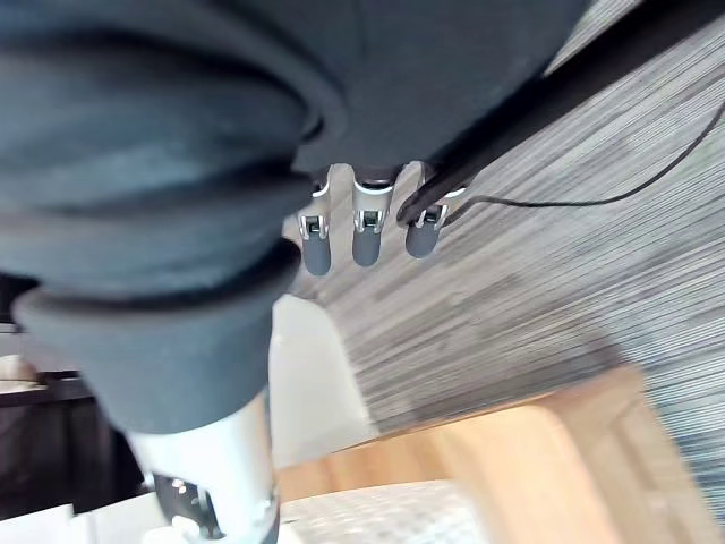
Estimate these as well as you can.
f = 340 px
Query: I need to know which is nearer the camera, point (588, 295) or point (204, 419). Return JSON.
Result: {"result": "point (204, 419)"}
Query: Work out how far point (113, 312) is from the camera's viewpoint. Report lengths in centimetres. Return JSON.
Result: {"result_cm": 4.7}
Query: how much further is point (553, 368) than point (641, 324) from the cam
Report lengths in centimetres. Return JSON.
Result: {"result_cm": 7.7}
